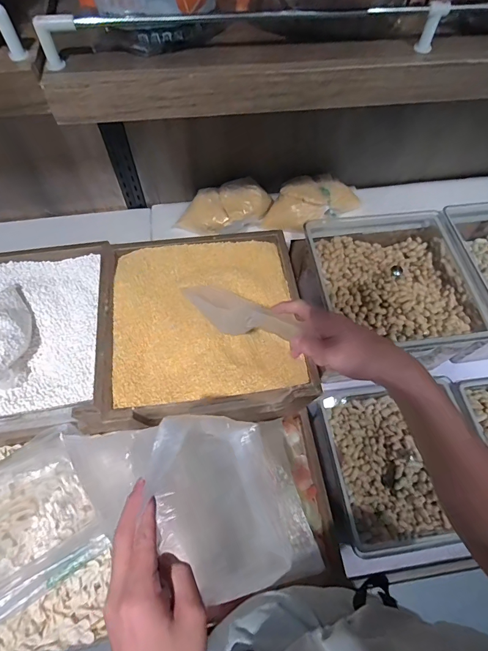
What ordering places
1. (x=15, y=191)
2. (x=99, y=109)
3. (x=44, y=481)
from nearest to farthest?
(x=99, y=109)
(x=44, y=481)
(x=15, y=191)

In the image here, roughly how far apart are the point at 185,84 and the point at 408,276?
557mm

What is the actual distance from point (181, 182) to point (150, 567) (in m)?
0.710

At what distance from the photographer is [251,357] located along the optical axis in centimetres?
62.1

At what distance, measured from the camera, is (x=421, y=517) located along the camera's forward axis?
0.702m

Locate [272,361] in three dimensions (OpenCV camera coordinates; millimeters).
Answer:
(48, 60, 617)

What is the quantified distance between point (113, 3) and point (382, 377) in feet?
1.460

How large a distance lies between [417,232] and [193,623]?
828 mm

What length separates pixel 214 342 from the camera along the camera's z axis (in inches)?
24.50

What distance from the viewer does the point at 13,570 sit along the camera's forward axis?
1.895 feet

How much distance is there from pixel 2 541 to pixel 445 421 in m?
0.694

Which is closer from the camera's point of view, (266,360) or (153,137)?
(266,360)

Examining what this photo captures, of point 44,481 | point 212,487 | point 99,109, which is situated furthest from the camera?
point 44,481

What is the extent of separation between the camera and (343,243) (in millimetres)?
778

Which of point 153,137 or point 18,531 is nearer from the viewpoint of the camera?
point 18,531

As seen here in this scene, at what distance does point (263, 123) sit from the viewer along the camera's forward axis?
2.349ft

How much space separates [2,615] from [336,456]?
600mm

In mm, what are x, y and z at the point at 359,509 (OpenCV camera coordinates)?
(223, 353, 703)

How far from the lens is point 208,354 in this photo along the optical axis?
614 mm

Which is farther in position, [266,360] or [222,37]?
[266,360]

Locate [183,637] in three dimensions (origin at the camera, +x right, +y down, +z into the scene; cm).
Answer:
(-4.6, 23.8, 27.9)

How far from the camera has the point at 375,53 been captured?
1.414ft

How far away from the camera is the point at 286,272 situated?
27.53 inches
